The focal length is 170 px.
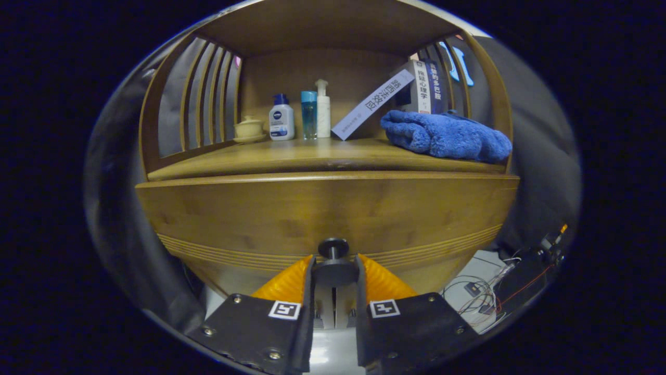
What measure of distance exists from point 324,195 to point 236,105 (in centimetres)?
48.1

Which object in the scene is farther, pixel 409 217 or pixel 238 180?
pixel 409 217

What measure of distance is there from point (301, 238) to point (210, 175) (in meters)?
0.109

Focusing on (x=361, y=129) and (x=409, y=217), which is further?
(x=361, y=129)

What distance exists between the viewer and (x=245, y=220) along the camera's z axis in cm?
12.6

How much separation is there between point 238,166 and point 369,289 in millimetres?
148

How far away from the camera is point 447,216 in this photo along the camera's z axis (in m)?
0.144

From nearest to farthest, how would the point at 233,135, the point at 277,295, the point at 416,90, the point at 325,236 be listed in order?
1. the point at 277,295
2. the point at 325,236
3. the point at 416,90
4. the point at 233,135

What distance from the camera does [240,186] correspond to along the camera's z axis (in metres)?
0.115

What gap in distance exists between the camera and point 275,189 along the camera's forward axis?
11.8 centimetres

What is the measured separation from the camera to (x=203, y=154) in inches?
9.83

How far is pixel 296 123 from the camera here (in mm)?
438

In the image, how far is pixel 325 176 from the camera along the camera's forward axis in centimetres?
11.9

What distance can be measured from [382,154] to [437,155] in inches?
2.58

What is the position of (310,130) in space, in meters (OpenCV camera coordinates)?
(-0.066, -0.179, 0.387)

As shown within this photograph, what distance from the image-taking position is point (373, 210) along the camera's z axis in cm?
13.1

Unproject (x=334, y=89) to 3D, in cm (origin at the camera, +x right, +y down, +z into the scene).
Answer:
(-0.9, -35.2, 41.1)
